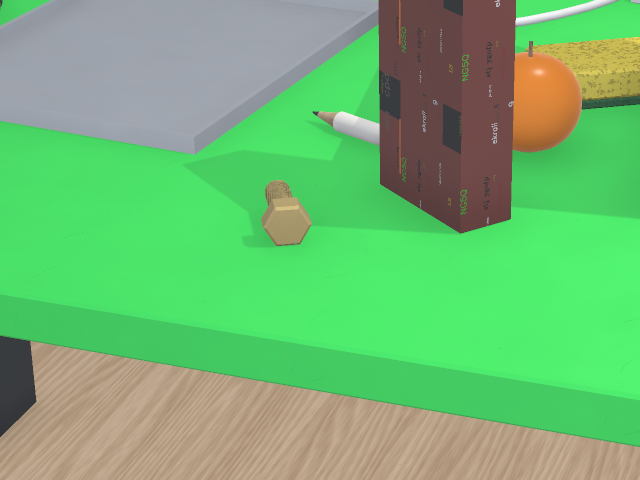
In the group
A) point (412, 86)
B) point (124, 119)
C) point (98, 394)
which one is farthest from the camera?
point (98, 394)

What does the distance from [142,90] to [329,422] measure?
3.058 ft

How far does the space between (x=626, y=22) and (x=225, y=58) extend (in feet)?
1.044

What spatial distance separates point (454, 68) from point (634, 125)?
0.232m

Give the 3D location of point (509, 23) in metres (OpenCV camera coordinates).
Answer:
(0.108, -0.123, 1.042)

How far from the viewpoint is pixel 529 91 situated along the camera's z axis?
3.785 feet

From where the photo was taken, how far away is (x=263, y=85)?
4.201 feet

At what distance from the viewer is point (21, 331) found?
103.1 cm

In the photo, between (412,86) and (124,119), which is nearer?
(412,86)

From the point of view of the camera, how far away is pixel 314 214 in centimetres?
111.0

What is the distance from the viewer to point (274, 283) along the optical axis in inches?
40.41

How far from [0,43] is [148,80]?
0.494 ft

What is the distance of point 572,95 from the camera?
3.820 feet

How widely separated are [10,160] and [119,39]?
23.7 centimetres

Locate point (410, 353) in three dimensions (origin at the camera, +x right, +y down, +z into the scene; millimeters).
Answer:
(47, 59, 949)

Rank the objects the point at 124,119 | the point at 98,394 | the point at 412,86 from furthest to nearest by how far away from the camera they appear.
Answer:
the point at 98,394
the point at 124,119
the point at 412,86

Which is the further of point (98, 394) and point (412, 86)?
point (98, 394)

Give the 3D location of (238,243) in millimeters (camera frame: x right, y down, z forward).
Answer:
(-48, 2, 1075)

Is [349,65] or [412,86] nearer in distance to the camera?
[412,86]

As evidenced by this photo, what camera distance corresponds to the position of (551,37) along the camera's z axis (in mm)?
1398

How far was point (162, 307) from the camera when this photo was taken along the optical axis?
1.003m

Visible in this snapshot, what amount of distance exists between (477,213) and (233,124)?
9.08 inches

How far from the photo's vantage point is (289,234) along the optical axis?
3.500 ft
